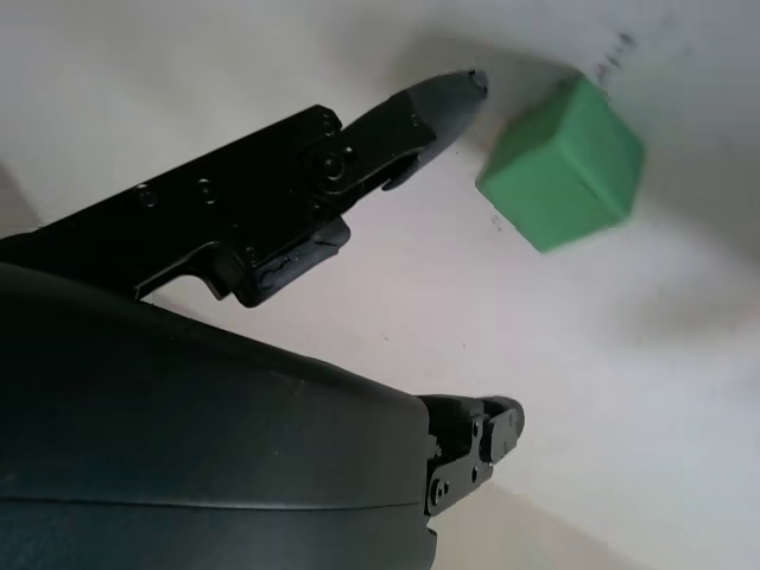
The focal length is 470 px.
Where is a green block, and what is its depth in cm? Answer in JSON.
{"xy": [564, 166], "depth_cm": 18.5}
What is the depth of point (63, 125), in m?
0.44
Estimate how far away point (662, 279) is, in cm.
26.3
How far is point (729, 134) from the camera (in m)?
0.19
